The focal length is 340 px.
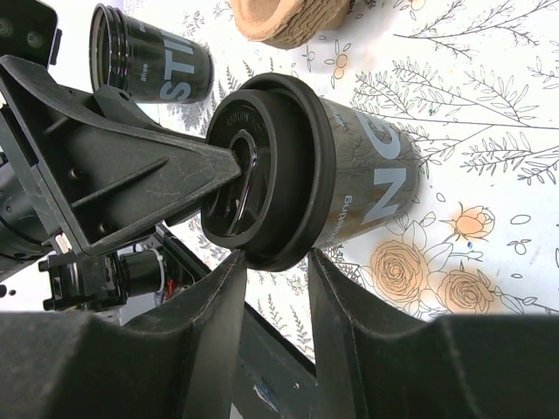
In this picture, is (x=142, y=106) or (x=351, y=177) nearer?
(x=351, y=177)

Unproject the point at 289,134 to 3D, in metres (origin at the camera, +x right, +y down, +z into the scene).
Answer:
(0.004, -0.030, 0.131)

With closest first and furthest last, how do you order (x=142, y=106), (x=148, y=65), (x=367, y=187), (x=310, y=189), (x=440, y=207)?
(x=310, y=189) → (x=367, y=187) → (x=440, y=207) → (x=148, y=65) → (x=142, y=106)

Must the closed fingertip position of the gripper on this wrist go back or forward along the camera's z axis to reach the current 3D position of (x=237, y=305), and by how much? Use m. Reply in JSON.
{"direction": "back", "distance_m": 0.039}

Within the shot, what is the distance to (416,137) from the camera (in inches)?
7.84

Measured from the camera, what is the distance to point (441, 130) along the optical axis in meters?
0.19

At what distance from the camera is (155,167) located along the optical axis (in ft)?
0.53

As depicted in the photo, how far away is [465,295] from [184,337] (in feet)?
0.57

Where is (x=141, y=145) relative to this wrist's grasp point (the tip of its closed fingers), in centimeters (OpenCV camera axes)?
(-6.5, -5.2, 1.3)

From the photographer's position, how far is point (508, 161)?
0.537 feet

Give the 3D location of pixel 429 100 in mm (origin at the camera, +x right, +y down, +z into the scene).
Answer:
(84, -63, 192)

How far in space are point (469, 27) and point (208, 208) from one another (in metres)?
0.16

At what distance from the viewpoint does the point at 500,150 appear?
0.17 metres

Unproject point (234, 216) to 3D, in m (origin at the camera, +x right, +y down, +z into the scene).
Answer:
(-0.021, 0.001, 0.156)

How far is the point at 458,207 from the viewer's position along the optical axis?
0.18 meters

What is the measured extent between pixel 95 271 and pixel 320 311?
0.40m

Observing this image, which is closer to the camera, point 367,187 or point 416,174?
point 367,187

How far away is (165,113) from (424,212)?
397mm

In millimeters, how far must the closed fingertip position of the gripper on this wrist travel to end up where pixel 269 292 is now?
180

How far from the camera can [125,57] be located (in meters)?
0.30

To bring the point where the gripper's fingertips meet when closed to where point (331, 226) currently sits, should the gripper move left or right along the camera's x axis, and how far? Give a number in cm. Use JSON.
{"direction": "right", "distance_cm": 2.3}

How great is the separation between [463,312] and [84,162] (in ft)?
0.70

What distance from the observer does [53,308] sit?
1.283ft

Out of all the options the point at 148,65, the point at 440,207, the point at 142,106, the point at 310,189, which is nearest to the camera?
the point at 310,189

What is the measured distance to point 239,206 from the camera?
0.502ft

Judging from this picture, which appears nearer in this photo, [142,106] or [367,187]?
[367,187]

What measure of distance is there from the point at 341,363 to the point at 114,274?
1.409 ft
